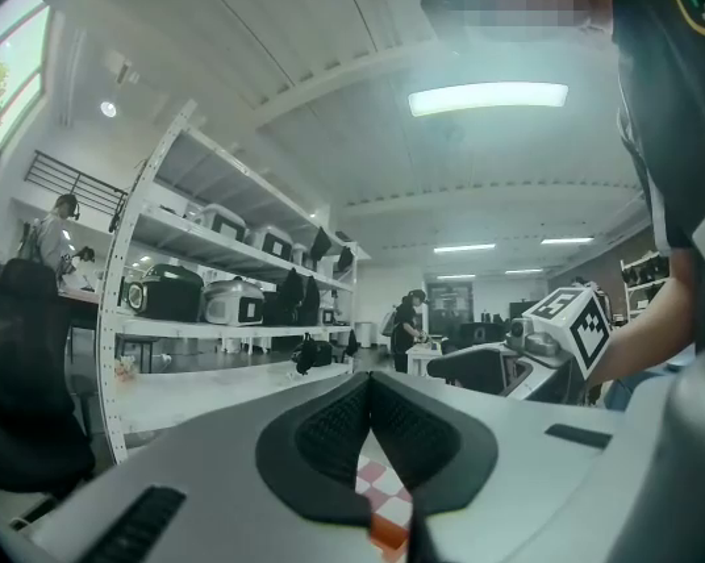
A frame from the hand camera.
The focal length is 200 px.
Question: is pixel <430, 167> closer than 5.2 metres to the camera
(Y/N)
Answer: Y

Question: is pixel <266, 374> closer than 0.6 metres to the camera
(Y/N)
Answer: N

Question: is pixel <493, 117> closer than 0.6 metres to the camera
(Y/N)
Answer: N

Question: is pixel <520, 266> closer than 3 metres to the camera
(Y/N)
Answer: N

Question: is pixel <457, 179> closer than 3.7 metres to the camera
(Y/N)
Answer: Y

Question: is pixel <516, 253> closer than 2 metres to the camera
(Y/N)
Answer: N

